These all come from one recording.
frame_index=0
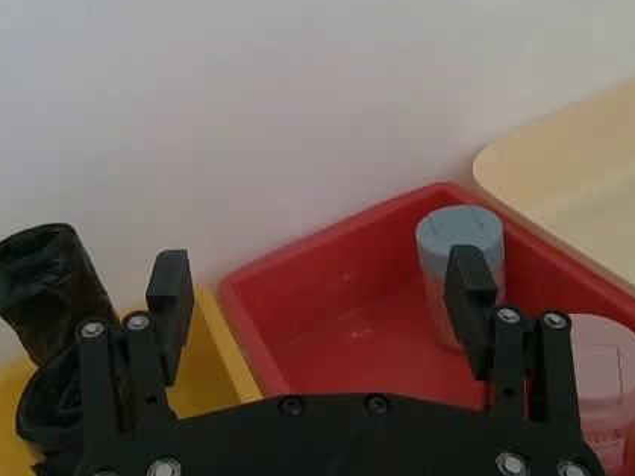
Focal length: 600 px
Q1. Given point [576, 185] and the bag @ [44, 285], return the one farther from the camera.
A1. point [576, 185]

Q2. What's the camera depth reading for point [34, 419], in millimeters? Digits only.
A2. 188

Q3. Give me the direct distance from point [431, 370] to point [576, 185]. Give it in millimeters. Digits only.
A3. 223

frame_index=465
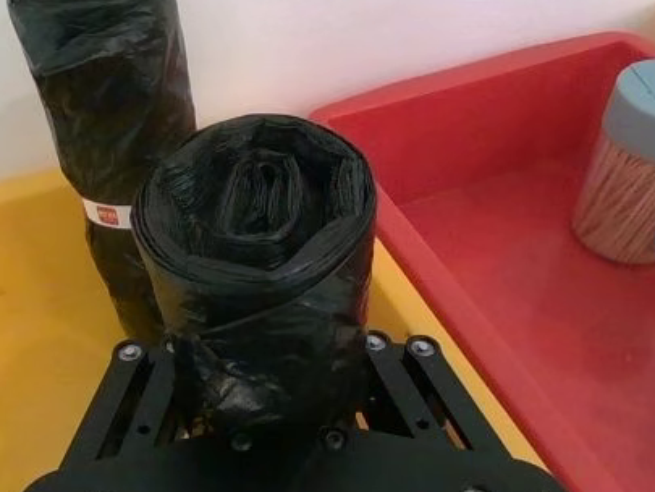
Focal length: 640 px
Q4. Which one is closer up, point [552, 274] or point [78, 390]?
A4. point [78, 390]

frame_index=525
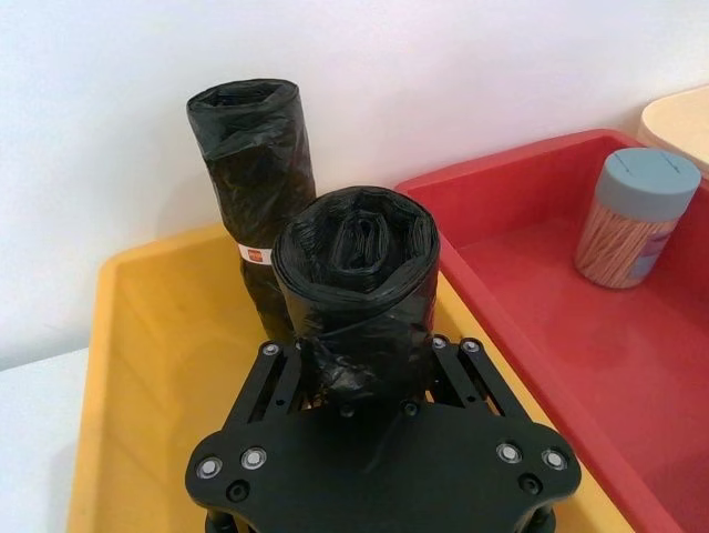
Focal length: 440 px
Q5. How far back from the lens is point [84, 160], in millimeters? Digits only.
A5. 236

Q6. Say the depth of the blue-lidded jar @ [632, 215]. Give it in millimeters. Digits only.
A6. 256

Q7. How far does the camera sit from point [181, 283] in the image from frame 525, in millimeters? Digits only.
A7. 284

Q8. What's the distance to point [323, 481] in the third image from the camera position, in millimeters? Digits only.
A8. 98

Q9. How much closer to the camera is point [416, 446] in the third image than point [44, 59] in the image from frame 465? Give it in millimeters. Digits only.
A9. 64

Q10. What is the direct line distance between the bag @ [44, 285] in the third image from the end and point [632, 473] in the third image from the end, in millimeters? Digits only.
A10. 289

